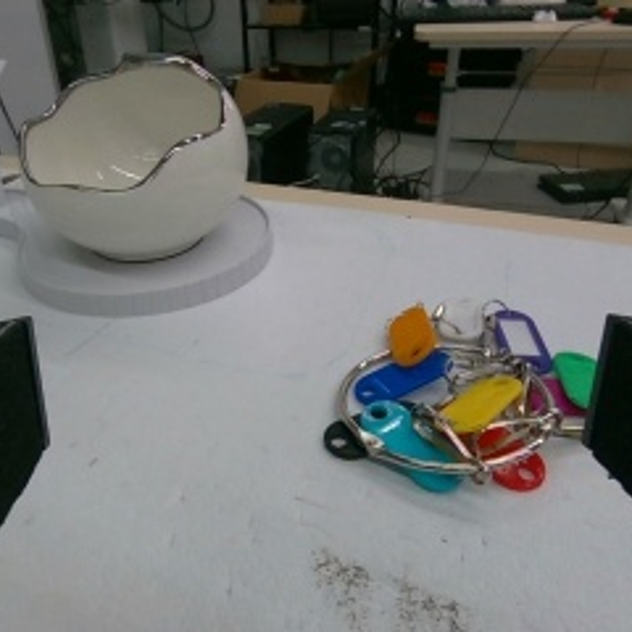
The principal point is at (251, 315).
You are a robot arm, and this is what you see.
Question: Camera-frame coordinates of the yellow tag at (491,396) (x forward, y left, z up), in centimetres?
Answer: [22.9, -9.6, -3.3]

